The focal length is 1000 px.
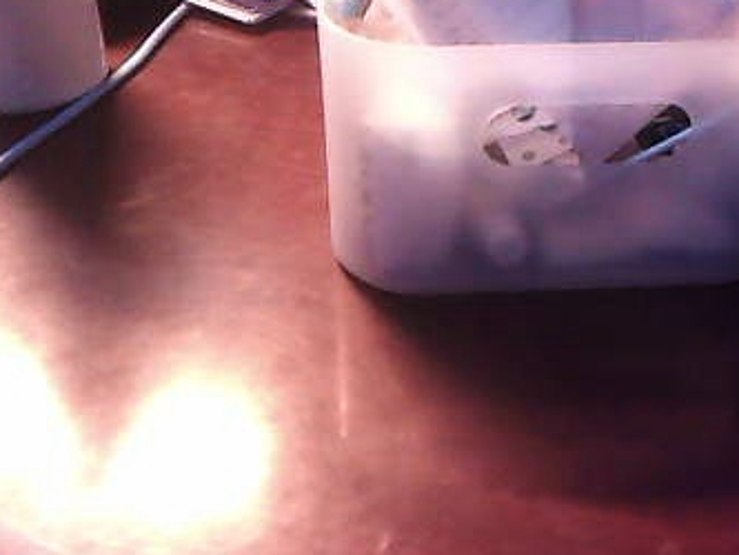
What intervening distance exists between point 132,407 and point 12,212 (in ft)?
0.368

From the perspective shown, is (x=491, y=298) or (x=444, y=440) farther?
(x=491, y=298)

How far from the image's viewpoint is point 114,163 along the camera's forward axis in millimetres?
384

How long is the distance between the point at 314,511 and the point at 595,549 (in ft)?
0.227

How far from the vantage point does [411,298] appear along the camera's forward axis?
0.316m

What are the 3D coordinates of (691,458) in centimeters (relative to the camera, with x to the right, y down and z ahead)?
(8.4, 4.8, 25.9)

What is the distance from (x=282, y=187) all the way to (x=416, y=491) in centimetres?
14.9

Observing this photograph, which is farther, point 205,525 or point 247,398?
point 247,398

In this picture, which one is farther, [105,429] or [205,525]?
[105,429]

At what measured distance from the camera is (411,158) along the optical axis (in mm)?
285

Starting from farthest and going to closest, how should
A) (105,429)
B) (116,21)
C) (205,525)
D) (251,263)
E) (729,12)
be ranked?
1. (116,21)
2. (251,263)
3. (729,12)
4. (105,429)
5. (205,525)

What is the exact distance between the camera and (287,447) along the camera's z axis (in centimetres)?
26.9

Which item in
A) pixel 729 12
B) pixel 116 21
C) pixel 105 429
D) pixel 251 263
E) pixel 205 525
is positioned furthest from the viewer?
pixel 116 21

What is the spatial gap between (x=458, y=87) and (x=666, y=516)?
0.124 m

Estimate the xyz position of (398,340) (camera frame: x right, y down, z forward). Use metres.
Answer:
(0.009, 0.019, 0.300)

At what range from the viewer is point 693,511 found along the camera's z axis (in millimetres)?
246

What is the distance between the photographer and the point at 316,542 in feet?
0.803

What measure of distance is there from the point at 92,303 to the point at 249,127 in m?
0.115

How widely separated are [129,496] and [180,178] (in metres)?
0.148

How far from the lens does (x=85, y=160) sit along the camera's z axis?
1.267 ft

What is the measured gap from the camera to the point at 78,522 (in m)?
0.253

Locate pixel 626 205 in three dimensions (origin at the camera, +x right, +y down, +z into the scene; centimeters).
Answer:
(7.7, -2.2, 29.6)

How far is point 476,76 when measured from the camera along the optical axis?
0.270 meters
